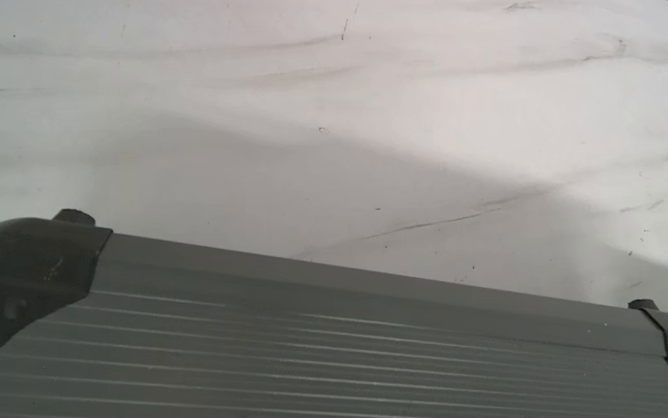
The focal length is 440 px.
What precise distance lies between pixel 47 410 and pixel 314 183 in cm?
17.1

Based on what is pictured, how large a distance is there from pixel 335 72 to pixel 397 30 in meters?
0.057

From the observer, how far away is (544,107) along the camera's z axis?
1.071 feet

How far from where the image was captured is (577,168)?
12.79 inches

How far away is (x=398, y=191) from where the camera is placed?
297 mm

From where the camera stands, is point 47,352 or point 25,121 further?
point 25,121

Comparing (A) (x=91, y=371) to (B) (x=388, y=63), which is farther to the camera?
(B) (x=388, y=63)

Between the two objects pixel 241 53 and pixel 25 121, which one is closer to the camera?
pixel 25 121

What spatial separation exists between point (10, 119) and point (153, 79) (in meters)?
0.076

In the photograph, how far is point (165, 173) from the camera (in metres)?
0.264

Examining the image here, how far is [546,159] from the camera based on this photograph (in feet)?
1.050

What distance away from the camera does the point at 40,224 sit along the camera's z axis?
0.178 m

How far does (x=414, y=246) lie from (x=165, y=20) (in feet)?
0.689

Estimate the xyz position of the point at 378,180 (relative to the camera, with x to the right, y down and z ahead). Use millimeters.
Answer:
(31, -19, 295)

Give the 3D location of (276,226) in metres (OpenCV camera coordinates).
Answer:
(-0.034, 0.009, 0.272)

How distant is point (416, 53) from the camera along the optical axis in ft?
1.020

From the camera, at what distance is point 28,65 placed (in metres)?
0.254
